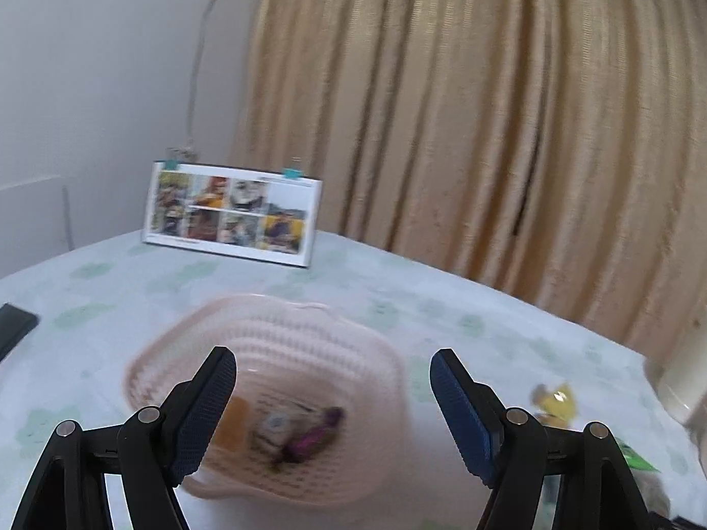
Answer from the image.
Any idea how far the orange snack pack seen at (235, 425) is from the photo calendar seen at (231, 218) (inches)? About 13.7 inches
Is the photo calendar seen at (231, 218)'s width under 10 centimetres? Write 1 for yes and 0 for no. 0
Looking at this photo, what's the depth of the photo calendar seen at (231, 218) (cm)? About 47.3 centimetres
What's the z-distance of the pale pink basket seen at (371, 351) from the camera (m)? About 0.238 metres
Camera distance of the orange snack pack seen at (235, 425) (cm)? About 19.5 centimetres
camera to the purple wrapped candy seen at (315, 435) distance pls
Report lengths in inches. About 8.1 inches
